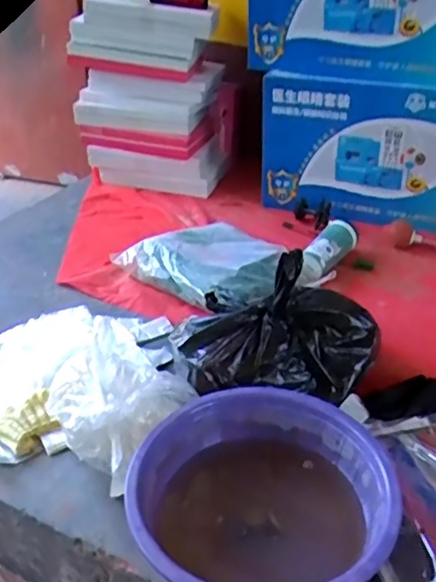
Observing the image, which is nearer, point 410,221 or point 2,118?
point 410,221

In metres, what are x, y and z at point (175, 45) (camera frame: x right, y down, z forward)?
(-0.099, -0.572, 1.409)

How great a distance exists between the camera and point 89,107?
153.5 cm

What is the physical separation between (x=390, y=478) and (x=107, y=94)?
1197 millimetres

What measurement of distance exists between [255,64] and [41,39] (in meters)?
0.797

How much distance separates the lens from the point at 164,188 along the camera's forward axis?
1559 millimetres

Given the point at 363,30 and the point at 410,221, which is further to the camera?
the point at 410,221

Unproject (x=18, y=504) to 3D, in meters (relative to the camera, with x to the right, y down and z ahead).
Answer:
(-0.252, 0.270, 0.764)

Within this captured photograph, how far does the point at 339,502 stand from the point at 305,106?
0.889 m

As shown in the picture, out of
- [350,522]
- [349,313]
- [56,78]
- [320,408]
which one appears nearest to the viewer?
[350,522]

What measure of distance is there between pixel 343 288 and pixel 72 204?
754 mm

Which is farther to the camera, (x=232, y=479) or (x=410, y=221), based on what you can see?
(x=410, y=221)

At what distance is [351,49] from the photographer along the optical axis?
1242 mm

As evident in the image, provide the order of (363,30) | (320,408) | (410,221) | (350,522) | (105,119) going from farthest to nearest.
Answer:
(105,119), (410,221), (363,30), (320,408), (350,522)

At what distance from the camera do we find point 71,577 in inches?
30.33

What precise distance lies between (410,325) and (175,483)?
55.5cm

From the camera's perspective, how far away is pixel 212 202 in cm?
151.8

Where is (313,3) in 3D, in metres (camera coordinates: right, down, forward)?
(0.196, -0.588, 1.232)

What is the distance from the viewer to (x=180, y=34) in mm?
1398

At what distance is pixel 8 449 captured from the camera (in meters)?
0.828

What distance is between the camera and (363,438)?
716mm

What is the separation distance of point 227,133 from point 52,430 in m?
1.011

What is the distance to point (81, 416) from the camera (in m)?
0.757
